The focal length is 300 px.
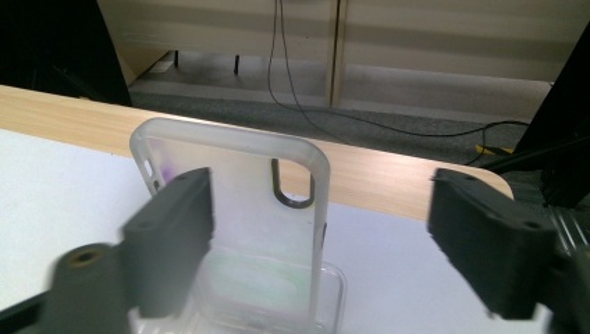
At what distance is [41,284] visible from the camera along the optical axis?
0.712ft

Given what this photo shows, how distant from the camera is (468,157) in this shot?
1.315 meters

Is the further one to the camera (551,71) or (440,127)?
(440,127)

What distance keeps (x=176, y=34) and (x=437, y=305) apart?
155.2cm

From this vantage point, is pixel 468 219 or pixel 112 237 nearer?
pixel 468 219

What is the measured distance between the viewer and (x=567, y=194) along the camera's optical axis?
1.058 meters

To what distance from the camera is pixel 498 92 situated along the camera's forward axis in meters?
1.624

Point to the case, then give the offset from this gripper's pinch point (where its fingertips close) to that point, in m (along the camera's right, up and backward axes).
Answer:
[237,202], offset (-0.030, -0.007, 0.002)

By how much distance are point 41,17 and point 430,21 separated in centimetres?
144.5

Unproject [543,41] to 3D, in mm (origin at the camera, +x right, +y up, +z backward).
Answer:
(914, 460, -1102)

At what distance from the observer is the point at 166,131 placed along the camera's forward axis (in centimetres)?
9.0

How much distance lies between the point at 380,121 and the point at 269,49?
2.083ft

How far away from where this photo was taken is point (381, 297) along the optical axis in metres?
0.206

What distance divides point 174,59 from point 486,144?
1.875 m

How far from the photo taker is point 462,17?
43.58 inches

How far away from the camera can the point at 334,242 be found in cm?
23.7

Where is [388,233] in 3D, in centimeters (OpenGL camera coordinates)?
(7.5, -5.3, -24.1)

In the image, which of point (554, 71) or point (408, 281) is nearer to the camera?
point (408, 281)
